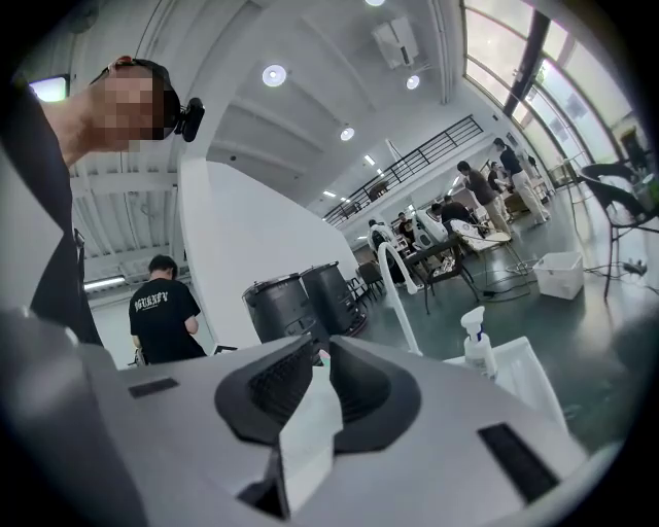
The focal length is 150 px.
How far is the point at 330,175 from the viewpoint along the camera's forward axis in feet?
22.163

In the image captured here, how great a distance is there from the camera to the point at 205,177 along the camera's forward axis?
1067 millimetres

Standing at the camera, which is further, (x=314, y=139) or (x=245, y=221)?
(x=314, y=139)

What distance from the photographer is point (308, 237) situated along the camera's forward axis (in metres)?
3.233

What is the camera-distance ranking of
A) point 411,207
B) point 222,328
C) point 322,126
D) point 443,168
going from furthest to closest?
1. point 411,207
2. point 322,126
3. point 443,168
4. point 222,328

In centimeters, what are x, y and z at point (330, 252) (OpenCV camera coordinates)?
(17.4, -23.9, 354.2)

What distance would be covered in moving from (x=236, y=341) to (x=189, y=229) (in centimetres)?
79.4

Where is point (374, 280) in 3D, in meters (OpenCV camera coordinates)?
(0.983, 0.330, 2.852)

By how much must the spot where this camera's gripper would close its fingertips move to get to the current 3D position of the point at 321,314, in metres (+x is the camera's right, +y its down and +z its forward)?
(-0.001, 0.613, 1.852)

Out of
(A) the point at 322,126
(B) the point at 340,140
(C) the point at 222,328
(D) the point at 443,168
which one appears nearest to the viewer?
(C) the point at 222,328

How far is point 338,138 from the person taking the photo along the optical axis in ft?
17.481

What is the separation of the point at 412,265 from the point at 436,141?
5.852 meters

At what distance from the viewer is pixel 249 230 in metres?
2.212

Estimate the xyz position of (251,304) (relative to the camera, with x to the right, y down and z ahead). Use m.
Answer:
(-0.658, 0.383, 1.356)

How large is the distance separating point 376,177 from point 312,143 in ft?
9.539

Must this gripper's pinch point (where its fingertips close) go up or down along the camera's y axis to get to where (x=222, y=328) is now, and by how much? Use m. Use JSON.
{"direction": "down", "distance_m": 0.332}

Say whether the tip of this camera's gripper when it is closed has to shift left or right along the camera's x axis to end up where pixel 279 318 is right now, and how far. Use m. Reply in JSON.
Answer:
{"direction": "left", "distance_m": 0.366}

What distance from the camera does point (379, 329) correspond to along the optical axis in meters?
1.748

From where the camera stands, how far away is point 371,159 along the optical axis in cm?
637.2

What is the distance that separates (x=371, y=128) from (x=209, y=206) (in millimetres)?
6897

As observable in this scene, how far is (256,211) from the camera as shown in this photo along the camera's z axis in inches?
99.53

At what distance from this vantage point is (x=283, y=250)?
2509 mm

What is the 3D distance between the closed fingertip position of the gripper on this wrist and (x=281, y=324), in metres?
1.310

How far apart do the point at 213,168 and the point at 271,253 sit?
81.77 inches

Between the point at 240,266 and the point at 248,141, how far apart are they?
508.1 cm

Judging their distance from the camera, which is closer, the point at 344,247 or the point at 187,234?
the point at 187,234

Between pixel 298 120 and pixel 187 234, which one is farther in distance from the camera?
pixel 298 120
